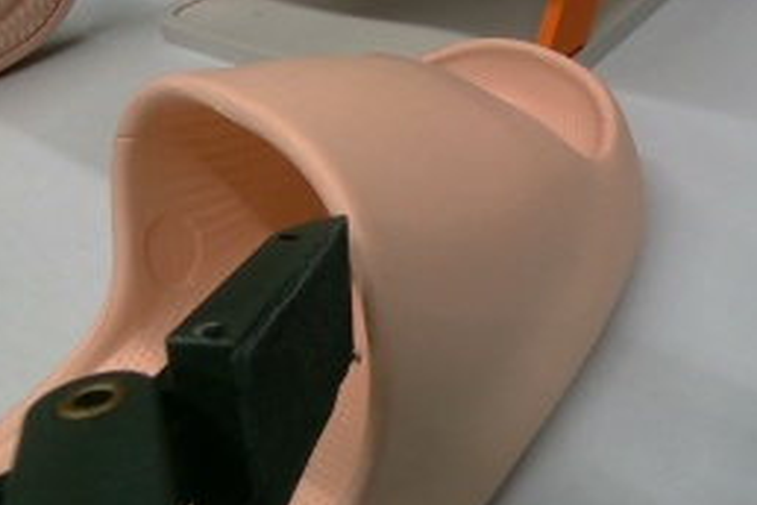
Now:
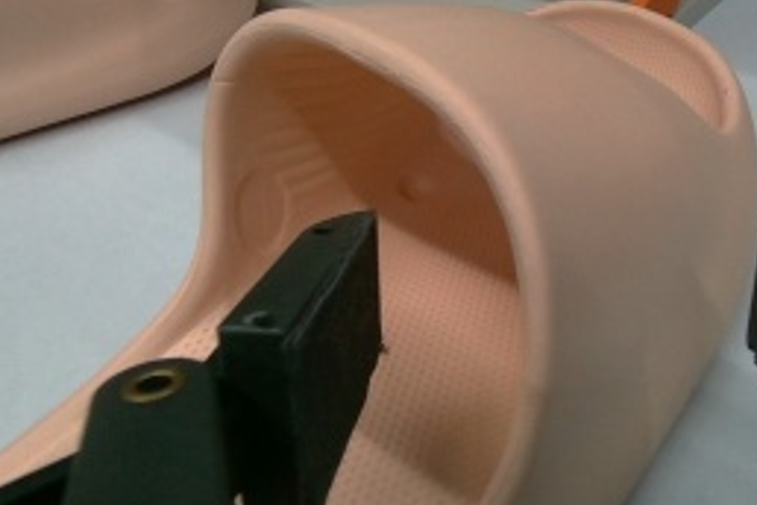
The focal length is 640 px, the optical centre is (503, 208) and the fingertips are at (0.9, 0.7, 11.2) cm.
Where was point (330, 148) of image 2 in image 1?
[238, 190]
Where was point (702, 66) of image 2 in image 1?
[588, 98]
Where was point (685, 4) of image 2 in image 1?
[596, 35]
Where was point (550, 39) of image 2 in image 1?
[424, 87]
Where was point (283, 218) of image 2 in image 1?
[195, 256]
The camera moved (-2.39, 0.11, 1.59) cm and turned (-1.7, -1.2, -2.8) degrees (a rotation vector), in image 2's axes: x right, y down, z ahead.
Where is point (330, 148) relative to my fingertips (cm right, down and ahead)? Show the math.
In image 1: (238, 190)
Lens distortion: small
With the camera's turn undone = (238, 190) rotated by (1.7, 1.2, 2.8) degrees = (255, 159)
Parallax in x = 255 - 330 = -75 px
Pixels from centre = 255 - 503 = -248 px
Depth = (focal length × move right - pixels from centre × move ahead) / parallax = (640 × (-2.39) - (-248) × 1.59) / (-75) = (-1529.6 - (-394.32)) / (-75) = -1135.28 / (-75) = 15.1 cm
Right of the camera = (x - centre x) × depth / focal length = (330 - 503) × 15.1 / 640 = -4.1 cm
Down from the camera = (y - centre y) × depth / focal length = (148 - 208) × 15.1 / 640 = -1.4 cm
Offset = (right, down, depth) - fingertips = (-4.1, -1.4, 15.1) - (0.9, 0.7, 11.2) = (-5.0, -2.1, 3.9) cm
Would the fingertips close on that exact spot? no
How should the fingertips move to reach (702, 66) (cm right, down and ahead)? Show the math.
In image 1: (588, 98)
Lens distortion: small
With the camera's turn undone = (588, 98) rotated by (1.7, 1.2, 2.8) degrees = (608, 83)
Parallax in x = 608 - 702 = -94 px
Pixels from centre = 608 - 503 = 105 px
Depth = (focal length × move right - pixels from centre × move ahead) / parallax = (640 × (-2.39) - 105 × 1.59) / (-94) = (-1529.6 - 166.95) / (-94) = -1696.55 / (-94) = 18.0 cm
Right of the camera = (x - centre x) × depth / focal length = (702 - 503) × 18.0 / 640 = 5.6 cm
Down from the camera = (y - centre y) × depth / focal length = (66 - 208) × 18.0 / 640 = -4.0 cm
Offset = (right, down, depth) - fingertips = (5.6, -4.0, 18.0) - (0.9, 0.7, 11.2) = (4.7, -4.7, 6.8) cm
Would the fingertips close on that exact spot? no
